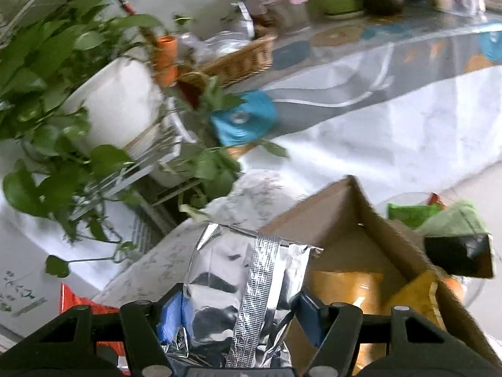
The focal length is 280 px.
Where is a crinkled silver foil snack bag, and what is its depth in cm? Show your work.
Pixel: (243, 284)
Edge pixels: (183, 287), (293, 315)
Apparent span = √((293 - 183)² + (315 - 287)²) = 114 px
Real span ≈ 5.1 cm
Depth = focal length · real span / apparent span = 280 · 5.1 / 114 = 12.5 cm
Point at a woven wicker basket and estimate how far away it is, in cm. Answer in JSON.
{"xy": [234, 67], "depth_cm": 43.1}
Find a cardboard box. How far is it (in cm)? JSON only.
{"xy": [336, 220], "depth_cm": 29.6}
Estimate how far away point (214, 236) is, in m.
0.132
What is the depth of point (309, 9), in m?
0.496
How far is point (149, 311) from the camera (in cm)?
9.7
